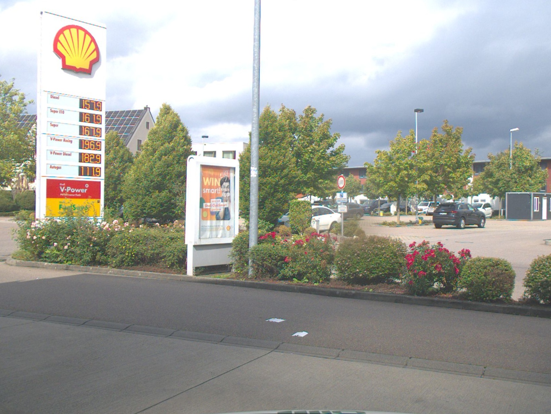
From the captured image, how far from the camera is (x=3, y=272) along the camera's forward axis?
45.5 feet

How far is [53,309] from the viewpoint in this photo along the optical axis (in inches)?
339

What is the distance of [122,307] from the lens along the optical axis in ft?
28.9

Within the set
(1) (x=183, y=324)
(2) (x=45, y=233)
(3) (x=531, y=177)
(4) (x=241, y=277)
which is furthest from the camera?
(3) (x=531, y=177)

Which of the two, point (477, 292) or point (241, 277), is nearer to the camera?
point (477, 292)

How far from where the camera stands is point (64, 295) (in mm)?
10162

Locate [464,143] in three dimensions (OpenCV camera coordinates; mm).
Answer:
(14553, -4662, 42447)

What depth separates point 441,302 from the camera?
8.88m

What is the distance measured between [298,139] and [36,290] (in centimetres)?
2189

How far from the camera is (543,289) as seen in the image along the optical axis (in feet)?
27.1

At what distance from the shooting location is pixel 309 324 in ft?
24.8

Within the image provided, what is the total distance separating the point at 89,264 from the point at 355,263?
7418 millimetres

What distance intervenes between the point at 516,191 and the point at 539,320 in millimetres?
45630

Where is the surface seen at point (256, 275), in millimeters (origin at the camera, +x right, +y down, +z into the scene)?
(-404, 1360, 11653)

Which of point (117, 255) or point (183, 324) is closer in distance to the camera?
point (183, 324)

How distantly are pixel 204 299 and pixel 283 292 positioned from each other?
1549 millimetres

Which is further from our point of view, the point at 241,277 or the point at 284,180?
the point at 284,180

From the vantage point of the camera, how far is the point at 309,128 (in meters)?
31.2

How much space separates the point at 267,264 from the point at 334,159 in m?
19.1

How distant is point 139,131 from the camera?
259ft

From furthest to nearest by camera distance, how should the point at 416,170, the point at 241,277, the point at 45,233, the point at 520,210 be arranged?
1. the point at 520,210
2. the point at 416,170
3. the point at 45,233
4. the point at 241,277

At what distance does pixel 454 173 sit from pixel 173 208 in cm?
2125

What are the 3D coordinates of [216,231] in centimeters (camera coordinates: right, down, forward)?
(-141, 57, 1345)
